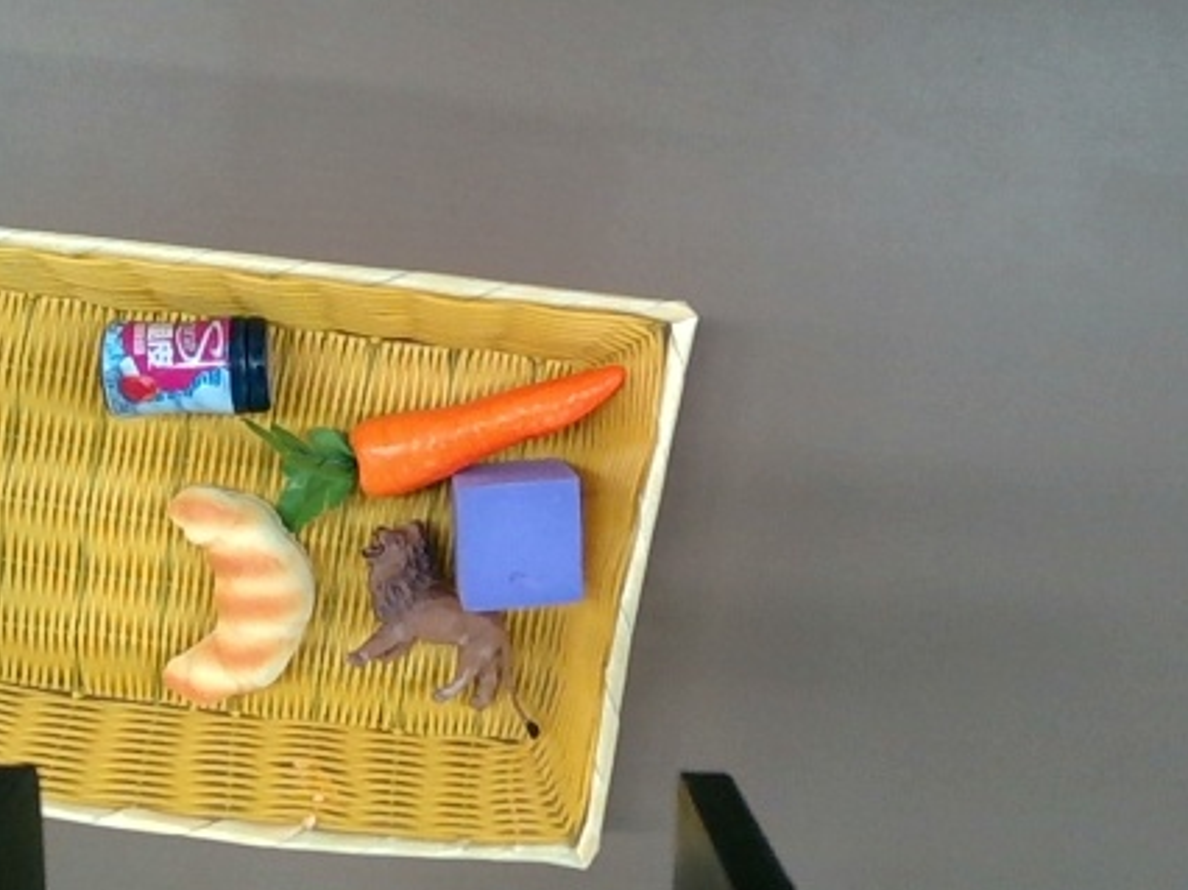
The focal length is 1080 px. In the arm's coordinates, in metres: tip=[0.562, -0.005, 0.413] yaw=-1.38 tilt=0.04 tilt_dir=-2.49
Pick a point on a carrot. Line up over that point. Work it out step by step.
Carrot: at (400, 453)
Where the gripper would land: (399, 399)
Offset right in the picture ≈ 0.001 m
Offset up in the picture ≈ -0.023 m
Picture right, in the arm's axes = (cos(yaw), sin(yaw)) = (cos(-1.38), sin(-1.38)) = (0.190, -0.982)
Picture up, in the arm's axes = (-sin(yaw), cos(yaw)) = (0.982, 0.190)
Move = offset right * picture right + offset up * picture up = 0.001 * (0.190, -0.982) + (-0.023) * (0.982, 0.190) = (-0.022, -0.005) m
New position = tip + move = (0.562, -0.005) + (-0.022, -0.005) = (0.540, -0.010) m
Distance to move = sqrt((-0.022)^2 + (-0.005)^2) = 0.023 m
Already lined up (within 0.02 m)? 0.023 >= 0.02, so no
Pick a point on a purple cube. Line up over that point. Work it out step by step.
Purple cube: at (520, 511)
Where the gripper would land: (399, 399)
Offset right in the picture ≈ 0.058 m
Offset up in the picture ≈ -0.048 m
Picture right, in the arm's axes = (cos(yaw), sin(yaw)) = (cos(-1.38), sin(-1.38)) = (0.190, -0.982)
Picture up, in the arm's axes = (-sin(yaw), cos(yaw)) = (0.982, 0.190)
Move = offset right * picture right + offset up * picture up = 0.058 * (0.190, -0.982) + (-0.048) * (0.982, 0.190) = (-0.036, -0.066) m
New position = tip + move = (0.562, -0.005) + (-0.036, -0.066) = (0.526, -0.071) m
Distance to move = sqrt((-0.036)^2 + (-0.066)^2) = 0.075 m
Already lined up (within 0.02 m)? 0.075 >= 0.02, so no
